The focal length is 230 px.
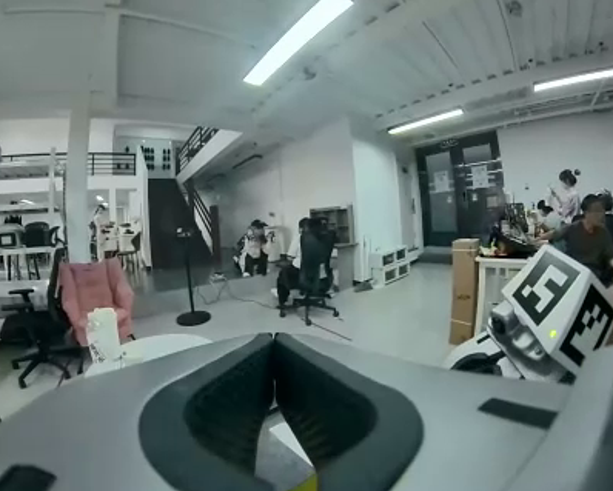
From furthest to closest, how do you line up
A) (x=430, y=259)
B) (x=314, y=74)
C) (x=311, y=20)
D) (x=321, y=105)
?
1. (x=430, y=259)
2. (x=321, y=105)
3. (x=314, y=74)
4. (x=311, y=20)

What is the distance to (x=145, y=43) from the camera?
1348 millimetres

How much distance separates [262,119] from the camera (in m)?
3.09

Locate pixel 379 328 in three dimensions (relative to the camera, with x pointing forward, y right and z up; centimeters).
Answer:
(239.8, 76.9, -87.1)

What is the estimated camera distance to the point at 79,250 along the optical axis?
6.253ft

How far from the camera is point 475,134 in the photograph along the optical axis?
409.4 centimetres

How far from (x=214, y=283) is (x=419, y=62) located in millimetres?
3902

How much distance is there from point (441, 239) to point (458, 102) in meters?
3.06

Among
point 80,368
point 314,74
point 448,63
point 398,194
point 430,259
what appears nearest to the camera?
point 80,368

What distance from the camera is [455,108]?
2.61 metres

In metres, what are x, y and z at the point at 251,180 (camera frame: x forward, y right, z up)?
(5.167, -1.258, 1.506)

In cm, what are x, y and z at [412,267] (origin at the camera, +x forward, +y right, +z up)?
(469.1, 215.7, -46.2)

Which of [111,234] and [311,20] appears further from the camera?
[111,234]

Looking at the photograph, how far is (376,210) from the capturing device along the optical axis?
3.96m

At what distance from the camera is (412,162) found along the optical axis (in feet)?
16.12

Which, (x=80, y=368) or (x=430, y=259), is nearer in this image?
(x=80, y=368)

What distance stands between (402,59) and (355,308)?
302.2cm

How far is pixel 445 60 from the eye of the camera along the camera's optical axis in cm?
207.9

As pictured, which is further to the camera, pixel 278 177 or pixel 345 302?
pixel 278 177

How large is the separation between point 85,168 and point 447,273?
5.67 meters

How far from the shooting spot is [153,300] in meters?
2.67

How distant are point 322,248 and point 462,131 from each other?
3.86m

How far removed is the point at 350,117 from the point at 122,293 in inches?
153.66
